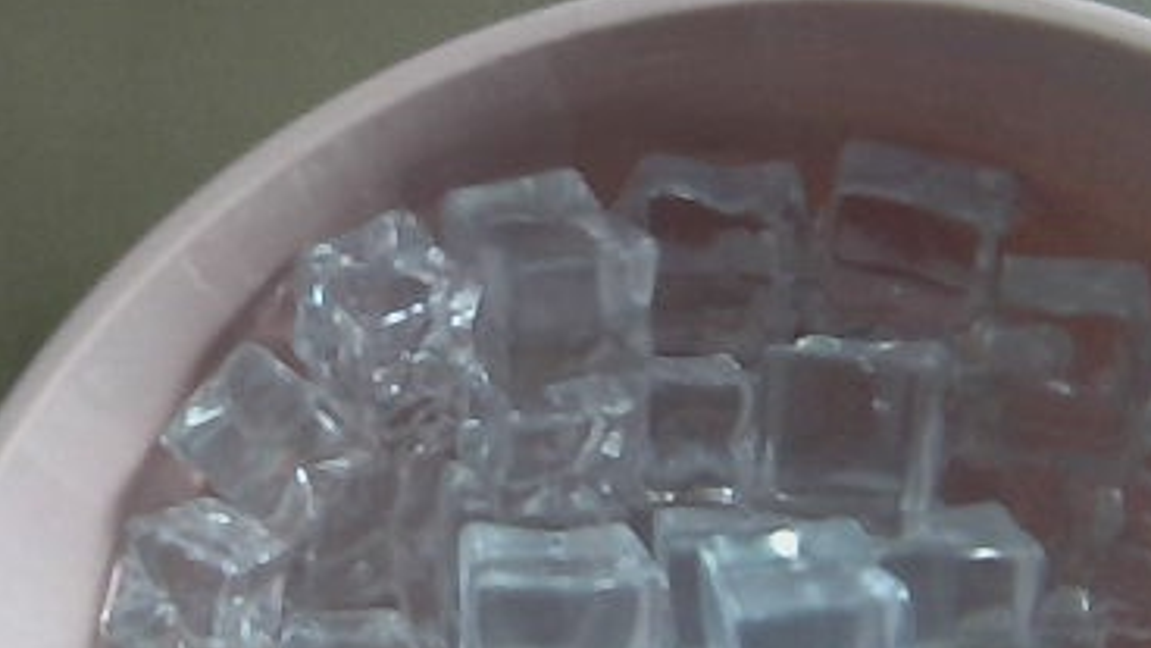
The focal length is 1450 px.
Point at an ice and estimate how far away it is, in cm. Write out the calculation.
Location: (724, 226)
Opposite edges: (700, 352), (713, 167)
Span in pixels = sqrt((713 - 700)**2 + (352 - 167)**2) = 185 px
True span ~ 2.5 cm
Depth = focal length * true span / span in pixels = 1450 * 2.5 / 185 = 19.6 cm
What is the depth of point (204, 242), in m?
0.15
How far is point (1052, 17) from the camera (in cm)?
14.5
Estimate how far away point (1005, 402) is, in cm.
19.4
